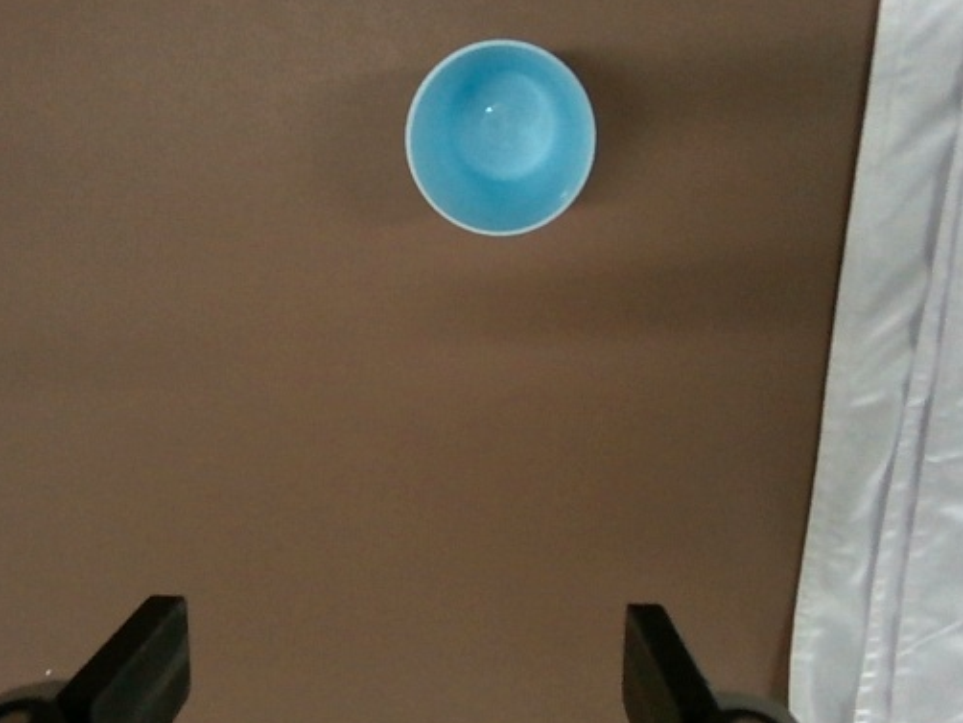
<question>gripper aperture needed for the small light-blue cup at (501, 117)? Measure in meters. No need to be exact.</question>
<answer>0.08</answer>
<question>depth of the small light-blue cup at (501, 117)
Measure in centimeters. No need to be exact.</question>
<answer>36</answer>
